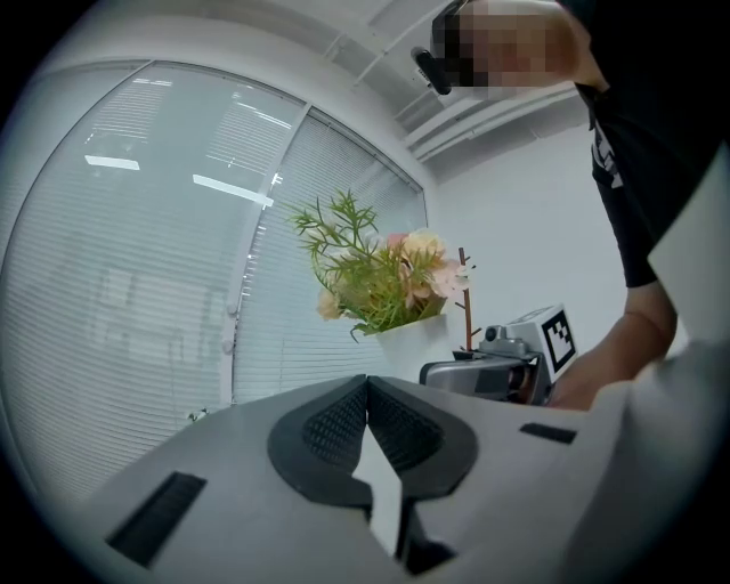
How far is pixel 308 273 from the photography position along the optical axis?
640mm

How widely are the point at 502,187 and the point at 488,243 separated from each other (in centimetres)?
53.7

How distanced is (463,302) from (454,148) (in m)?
1.689

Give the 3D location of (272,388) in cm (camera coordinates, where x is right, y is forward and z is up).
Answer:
(-31.5, 49.1, -32.6)

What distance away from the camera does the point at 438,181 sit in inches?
61.19

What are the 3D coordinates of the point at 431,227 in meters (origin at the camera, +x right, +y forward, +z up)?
(0.538, 1.311, 0.524)

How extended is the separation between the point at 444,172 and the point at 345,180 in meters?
1.338

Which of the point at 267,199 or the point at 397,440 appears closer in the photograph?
the point at 397,440

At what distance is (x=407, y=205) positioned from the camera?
46.21 inches

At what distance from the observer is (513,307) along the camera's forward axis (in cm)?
93.6

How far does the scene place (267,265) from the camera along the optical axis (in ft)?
1.779

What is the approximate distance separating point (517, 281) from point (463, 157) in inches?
53.61

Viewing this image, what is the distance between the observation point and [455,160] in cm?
142.6

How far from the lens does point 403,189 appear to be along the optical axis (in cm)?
118.2

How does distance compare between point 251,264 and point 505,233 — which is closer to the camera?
point 251,264

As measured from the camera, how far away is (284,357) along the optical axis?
1.768 ft

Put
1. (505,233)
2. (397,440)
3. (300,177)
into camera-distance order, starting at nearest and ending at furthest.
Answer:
1. (397,440)
2. (300,177)
3. (505,233)

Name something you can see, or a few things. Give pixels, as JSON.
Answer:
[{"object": "flowers", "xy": [388, 280]}]
